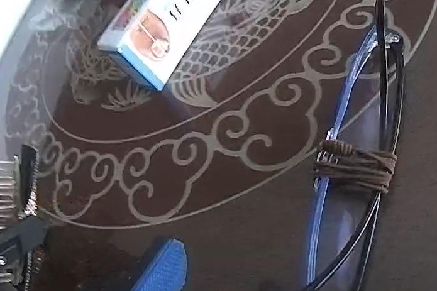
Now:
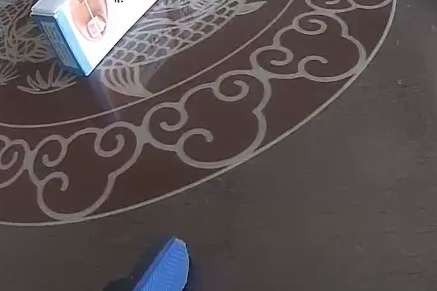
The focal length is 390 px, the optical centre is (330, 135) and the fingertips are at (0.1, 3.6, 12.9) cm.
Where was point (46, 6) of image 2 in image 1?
[108, 41]
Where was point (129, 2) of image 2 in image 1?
[187, 18]
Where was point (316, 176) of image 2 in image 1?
[362, 174]
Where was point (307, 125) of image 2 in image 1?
[355, 122]
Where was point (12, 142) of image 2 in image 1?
[102, 157]
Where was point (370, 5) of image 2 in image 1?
out of view
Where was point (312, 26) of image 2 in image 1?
[359, 19]
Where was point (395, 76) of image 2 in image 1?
out of view
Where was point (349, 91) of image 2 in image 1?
[393, 85]
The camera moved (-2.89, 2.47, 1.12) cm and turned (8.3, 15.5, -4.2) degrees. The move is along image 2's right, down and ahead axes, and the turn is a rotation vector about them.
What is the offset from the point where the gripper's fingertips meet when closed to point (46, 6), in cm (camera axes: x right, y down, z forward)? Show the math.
Match in image 1: (108, 41)
Lens distortion: too large to triangulate
Estimated depth ~ 14.7 cm
Right of the camera ~ -14.1 cm
Down from the camera ~ -6.4 cm
Offset = (right, down, depth) - fingertips = (-14.1, -6.4, 14.7) - (0.1, 3.6, 12.9) = (-14.2, -10.0, 1.8) cm
Would the fingertips close on that exact spot? no
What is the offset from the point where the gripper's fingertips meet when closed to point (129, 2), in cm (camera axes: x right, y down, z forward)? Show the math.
Match in image 1: (187, 18)
Lens distortion: too large to triangulate
Estimated depth ~ 19.6 cm
Right of the camera ~ -11.7 cm
Down from the camera ~ -7.8 cm
Offset = (right, down, depth) - fingertips = (-11.7, -7.8, 19.6) - (0.1, 3.6, 12.9) = (-11.8, -11.4, 6.7) cm
Would the fingertips close on that exact spot? no
